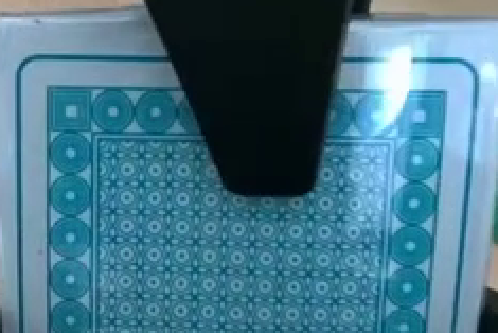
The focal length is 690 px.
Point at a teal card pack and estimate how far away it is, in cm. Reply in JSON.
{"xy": [242, 323], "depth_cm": 9.2}
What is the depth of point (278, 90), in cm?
7.8
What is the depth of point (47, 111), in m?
0.086
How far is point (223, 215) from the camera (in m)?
0.089
